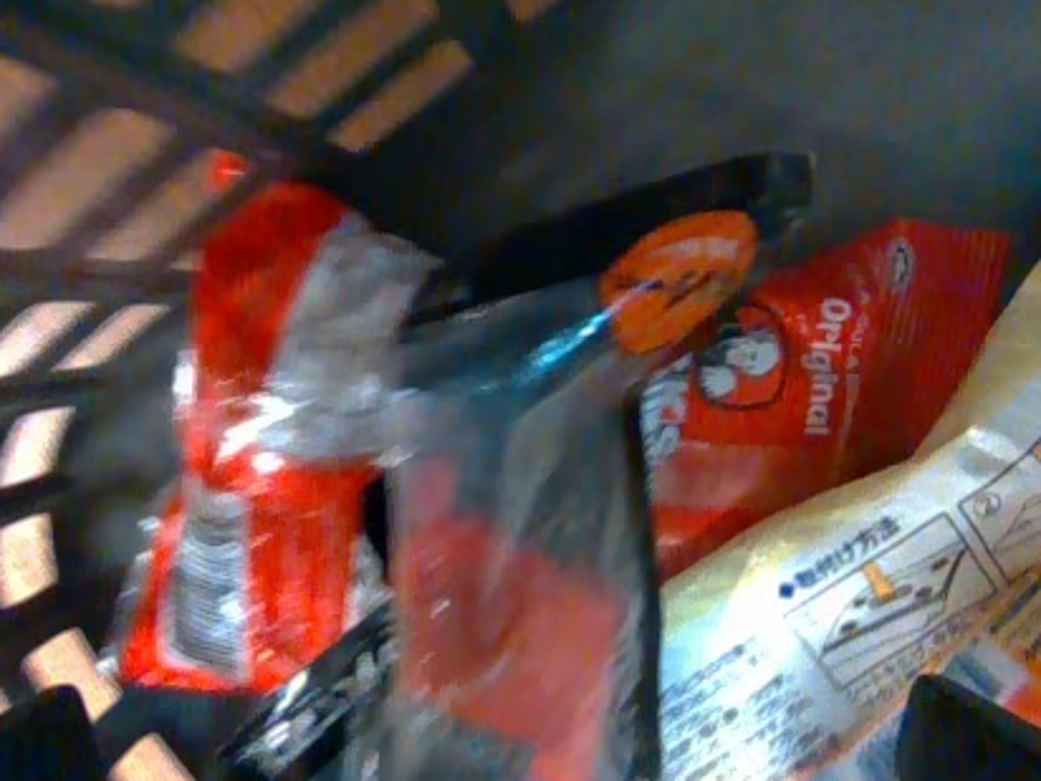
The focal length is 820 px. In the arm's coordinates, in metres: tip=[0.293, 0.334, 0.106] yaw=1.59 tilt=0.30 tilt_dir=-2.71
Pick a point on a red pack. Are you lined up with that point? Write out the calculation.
Red pack: pixel (799, 405)
Where the gripper would land: (510, 661)
Offset right in the picture: about 0.045 m
Offset up in the picture: about 0.031 m
Picture right, in the arm's axes = (cos(yaw), sin(yaw)) = (cos(1.59), sin(1.59)) = (-0.019, 1.000)
Picture up, in the arm's axes = (-sin(yaw), cos(yaw)) = (-1.000, -0.019)
Move = offset right * picture right + offset up * picture up = 0.045 * (-0.019, 1.000) + 0.031 * (-1.000, -0.019) = (-0.032, 0.044) m
New position = tip + move = (0.293, 0.334) + (-0.032, 0.044) = (0.261, 0.378) m
Length of the move = sqrt((-0.032)^2 + 0.044^2) = 0.054 m
Lined up (within 0.02 m)? 0.054 >= 0.02, so no
